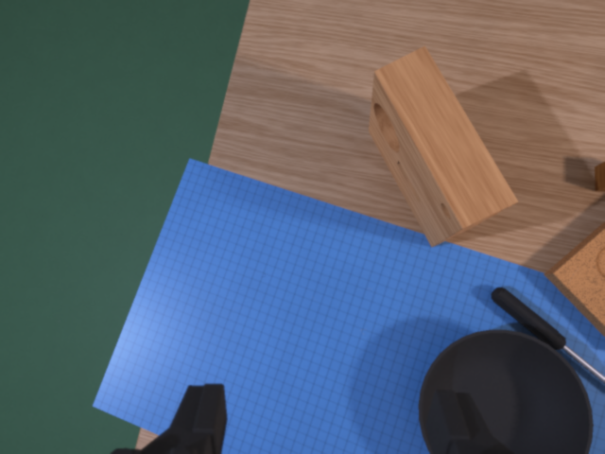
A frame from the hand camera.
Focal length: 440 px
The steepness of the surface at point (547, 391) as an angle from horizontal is 42°.
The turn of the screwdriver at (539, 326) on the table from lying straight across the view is 41°.
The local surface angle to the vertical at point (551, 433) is 47°.
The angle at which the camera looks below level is 79°.
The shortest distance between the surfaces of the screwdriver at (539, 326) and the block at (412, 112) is 6.2 cm.
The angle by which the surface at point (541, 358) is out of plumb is 34°.
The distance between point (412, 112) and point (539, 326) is 23.7 cm.
